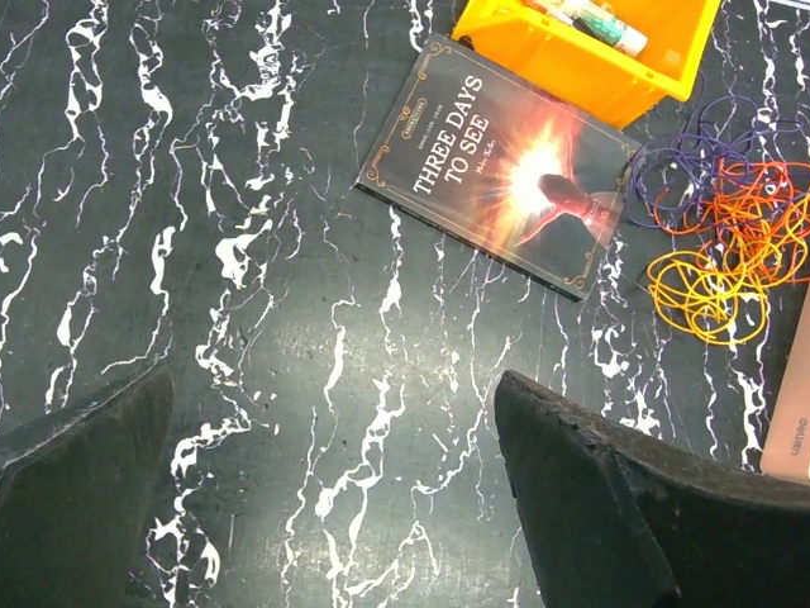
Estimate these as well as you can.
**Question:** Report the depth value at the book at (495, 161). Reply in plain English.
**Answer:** Estimated at 44.8 centimetres.

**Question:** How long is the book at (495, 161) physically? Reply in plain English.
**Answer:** I'd guess 20.8 centimetres.

